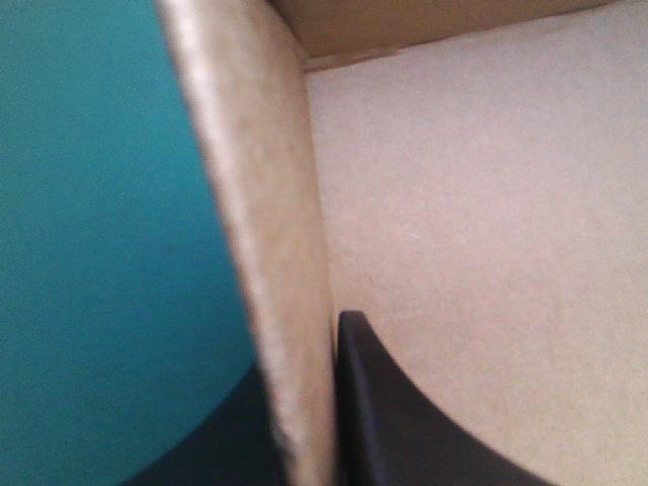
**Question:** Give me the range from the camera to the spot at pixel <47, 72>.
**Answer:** ~262 millimetres

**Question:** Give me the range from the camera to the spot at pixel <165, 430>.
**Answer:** ~250 millimetres

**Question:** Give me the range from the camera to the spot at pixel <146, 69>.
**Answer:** ~258 millimetres

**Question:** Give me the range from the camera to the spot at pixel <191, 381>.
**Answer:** ~250 millimetres

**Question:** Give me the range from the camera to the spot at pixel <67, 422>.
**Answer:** ~255 millimetres

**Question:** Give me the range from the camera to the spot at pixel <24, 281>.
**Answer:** ~259 millimetres

